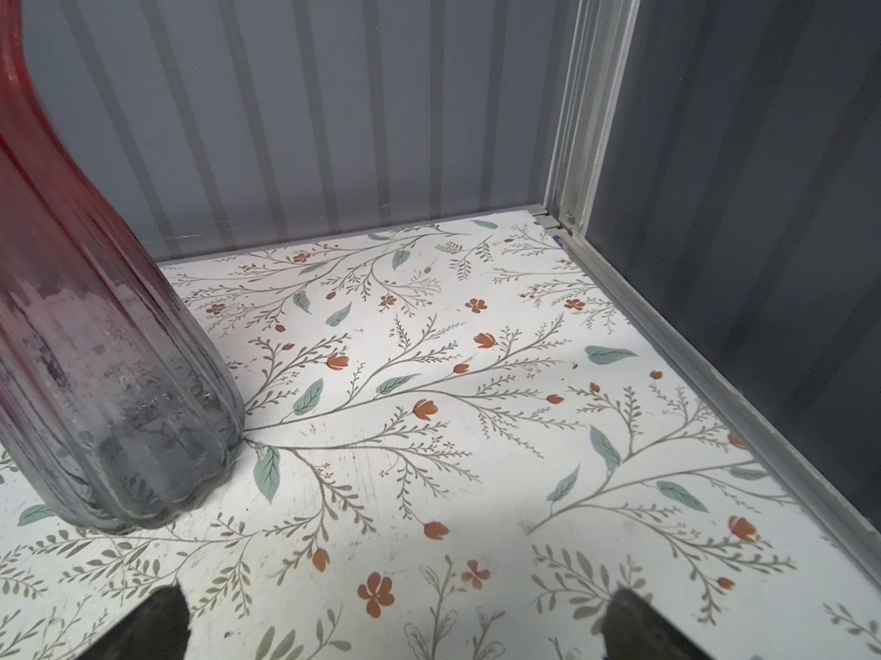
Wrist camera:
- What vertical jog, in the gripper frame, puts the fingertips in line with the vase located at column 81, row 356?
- 1.4 cm up.
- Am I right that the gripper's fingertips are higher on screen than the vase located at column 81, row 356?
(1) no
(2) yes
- 1
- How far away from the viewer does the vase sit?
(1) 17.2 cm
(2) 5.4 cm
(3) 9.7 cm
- 1
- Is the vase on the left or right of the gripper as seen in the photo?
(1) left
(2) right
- 1
